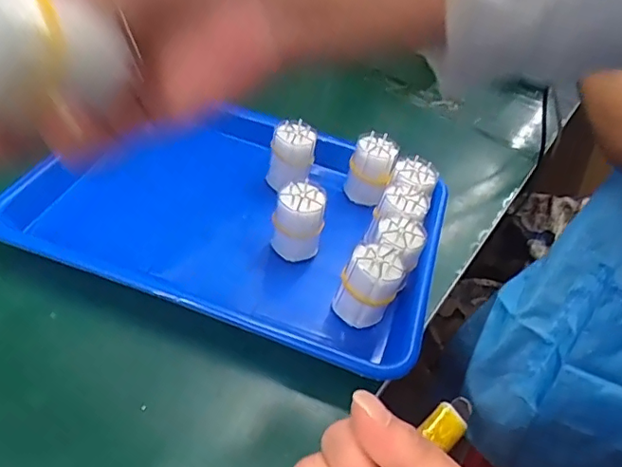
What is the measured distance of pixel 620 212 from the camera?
2.102ft

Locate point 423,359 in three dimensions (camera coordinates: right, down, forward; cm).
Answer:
(16.2, 18.2, 78.3)

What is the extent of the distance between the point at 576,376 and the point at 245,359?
454 mm

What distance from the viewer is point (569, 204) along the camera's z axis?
35.44 inches

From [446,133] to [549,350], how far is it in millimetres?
312

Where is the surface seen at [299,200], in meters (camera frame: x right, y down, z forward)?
(-0.009, -0.025, 0.413)

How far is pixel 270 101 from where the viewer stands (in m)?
0.632

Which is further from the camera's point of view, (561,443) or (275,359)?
(561,443)

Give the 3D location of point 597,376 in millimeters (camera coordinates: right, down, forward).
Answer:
(338, 168, 638)

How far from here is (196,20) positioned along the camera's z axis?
0.193m

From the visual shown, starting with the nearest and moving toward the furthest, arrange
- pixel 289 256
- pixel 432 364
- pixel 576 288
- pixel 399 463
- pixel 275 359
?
pixel 399 463
pixel 275 359
pixel 289 256
pixel 576 288
pixel 432 364

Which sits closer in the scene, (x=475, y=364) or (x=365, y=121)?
(x=365, y=121)

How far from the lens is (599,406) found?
64.9 centimetres

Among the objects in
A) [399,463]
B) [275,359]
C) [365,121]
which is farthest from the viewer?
[365,121]

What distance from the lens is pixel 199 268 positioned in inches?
17.37

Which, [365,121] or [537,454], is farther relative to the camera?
[537,454]

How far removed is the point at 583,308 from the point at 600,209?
0.122 m

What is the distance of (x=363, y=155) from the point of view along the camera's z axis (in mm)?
481

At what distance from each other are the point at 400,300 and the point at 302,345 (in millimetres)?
104

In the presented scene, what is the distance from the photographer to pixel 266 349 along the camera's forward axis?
372 mm

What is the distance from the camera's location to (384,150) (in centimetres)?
48.4

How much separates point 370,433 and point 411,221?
0.223 meters

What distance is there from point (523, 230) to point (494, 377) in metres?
0.286
